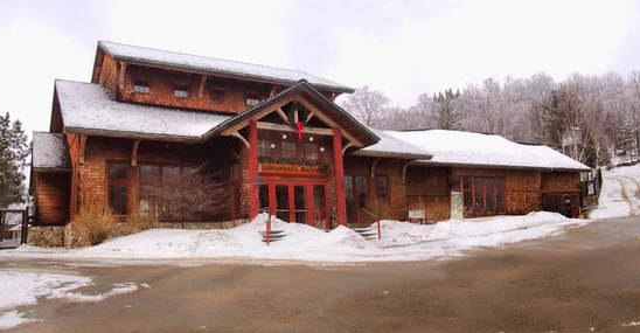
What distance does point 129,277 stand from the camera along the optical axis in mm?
10402

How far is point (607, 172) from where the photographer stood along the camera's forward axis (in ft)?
201

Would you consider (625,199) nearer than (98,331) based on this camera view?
No

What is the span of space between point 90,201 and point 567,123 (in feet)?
146

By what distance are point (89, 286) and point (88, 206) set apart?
38.0 ft

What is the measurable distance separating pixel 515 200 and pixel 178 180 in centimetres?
1969

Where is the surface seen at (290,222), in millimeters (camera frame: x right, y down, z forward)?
(-1133, 2137, 20687)

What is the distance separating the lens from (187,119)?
23.4m

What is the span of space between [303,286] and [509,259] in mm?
5366

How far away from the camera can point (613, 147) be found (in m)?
76.2

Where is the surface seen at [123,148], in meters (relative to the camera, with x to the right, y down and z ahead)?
(-7.60, -0.68, 21.07)

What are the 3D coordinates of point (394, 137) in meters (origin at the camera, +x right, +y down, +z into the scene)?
(4.18, -1.65, 30.42)

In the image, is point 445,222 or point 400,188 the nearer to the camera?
point 445,222

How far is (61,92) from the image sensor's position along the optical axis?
2339 cm

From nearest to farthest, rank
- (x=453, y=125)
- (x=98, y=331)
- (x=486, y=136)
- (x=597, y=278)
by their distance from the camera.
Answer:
(x=98, y=331) < (x=597, y=278) < (x=486, y=136) < (x=453, y=125)

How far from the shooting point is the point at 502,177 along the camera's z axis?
102 feet

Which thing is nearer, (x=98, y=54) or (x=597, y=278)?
(x=597, y=278)

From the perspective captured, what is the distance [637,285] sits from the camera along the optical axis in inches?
331

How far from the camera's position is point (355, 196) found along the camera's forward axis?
2581 cm

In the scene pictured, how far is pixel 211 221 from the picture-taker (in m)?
22.3

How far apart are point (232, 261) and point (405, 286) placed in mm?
5757

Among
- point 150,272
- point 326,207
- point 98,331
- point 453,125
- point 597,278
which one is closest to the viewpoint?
point 98,331

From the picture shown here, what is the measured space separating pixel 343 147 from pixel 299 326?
1673 cm
